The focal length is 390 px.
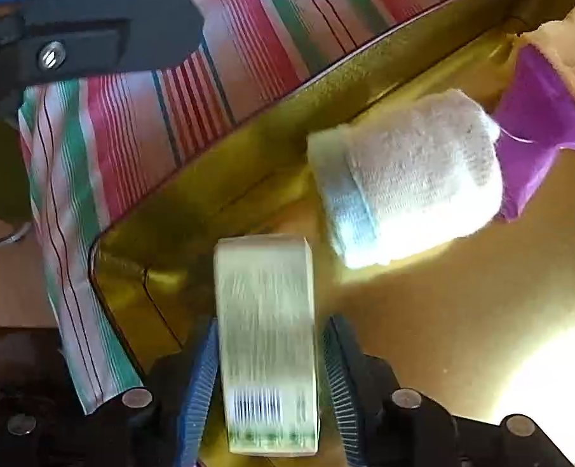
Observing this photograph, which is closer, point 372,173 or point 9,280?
point 372,173

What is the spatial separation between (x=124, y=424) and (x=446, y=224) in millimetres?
116

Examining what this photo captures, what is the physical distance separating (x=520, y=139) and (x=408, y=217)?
64mm

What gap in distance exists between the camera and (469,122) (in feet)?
0.41

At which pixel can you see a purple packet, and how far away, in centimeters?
(540, 132), 12.9 centimeters

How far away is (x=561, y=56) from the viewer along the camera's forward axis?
135 mm

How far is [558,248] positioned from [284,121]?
0.483 ft

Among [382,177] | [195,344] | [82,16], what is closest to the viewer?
[82,16]

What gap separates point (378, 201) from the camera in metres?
0.12

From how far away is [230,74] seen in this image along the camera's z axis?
0.19 meters

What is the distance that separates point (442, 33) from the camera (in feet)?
0.50

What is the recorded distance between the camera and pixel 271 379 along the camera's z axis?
119 millimetres

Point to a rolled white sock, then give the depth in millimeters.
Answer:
(406,176), 123 millimeters

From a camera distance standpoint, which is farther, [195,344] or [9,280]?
[9,280]

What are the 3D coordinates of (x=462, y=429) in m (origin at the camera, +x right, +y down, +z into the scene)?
(0.040, 0.044, 0.074)

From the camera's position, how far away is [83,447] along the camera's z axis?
64 mm

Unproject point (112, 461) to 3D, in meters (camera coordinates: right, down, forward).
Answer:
(-0.032, 0.043, 0.058)

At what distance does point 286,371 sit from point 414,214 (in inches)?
2.58

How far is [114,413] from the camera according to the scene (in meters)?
0.07
